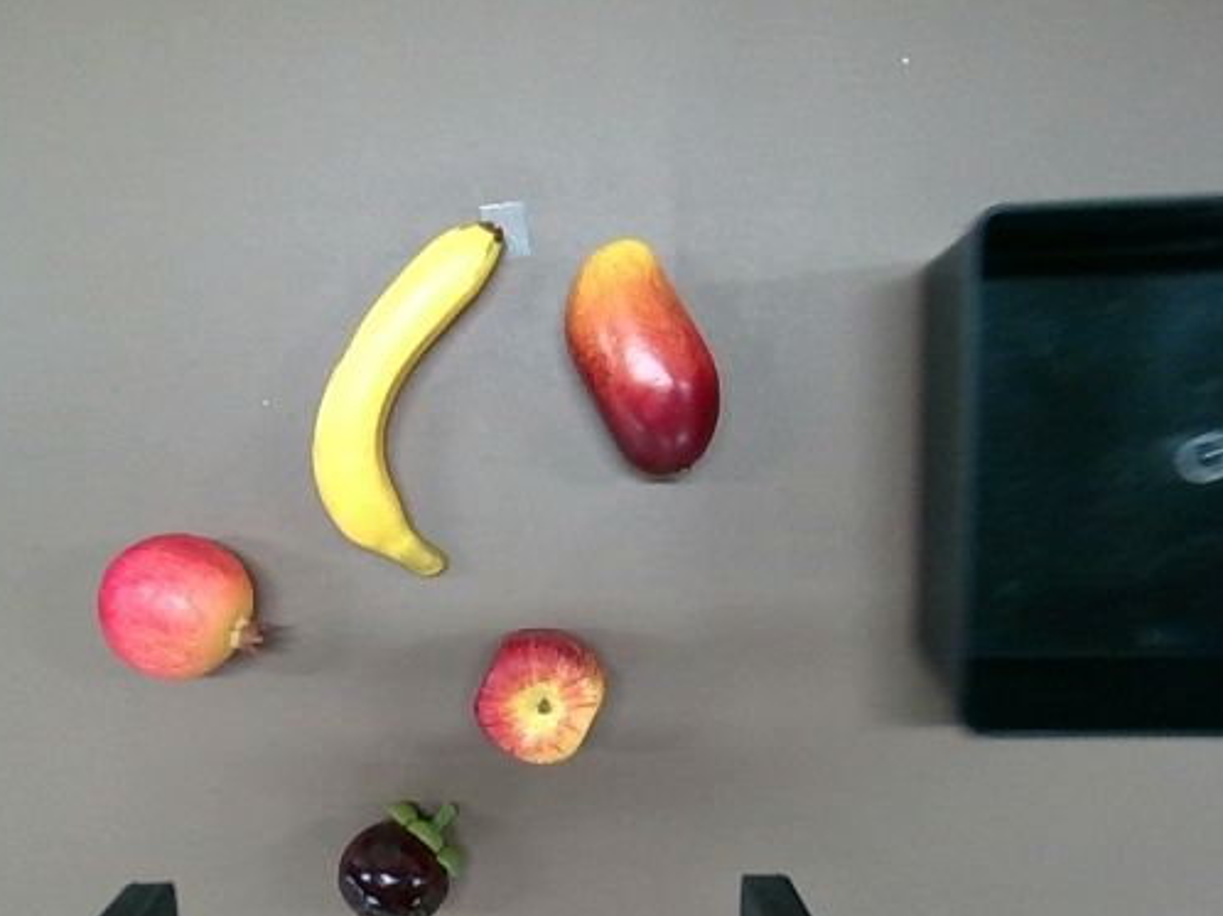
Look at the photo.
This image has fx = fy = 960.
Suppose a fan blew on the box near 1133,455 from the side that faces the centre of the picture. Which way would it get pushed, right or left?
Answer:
right
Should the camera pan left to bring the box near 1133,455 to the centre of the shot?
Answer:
no
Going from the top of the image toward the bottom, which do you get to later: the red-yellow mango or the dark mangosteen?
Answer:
the dark mangosteen
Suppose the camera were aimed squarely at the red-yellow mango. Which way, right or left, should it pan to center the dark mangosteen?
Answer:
left
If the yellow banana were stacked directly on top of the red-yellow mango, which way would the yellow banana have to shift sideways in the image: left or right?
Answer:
right
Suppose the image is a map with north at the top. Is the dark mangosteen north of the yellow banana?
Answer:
no
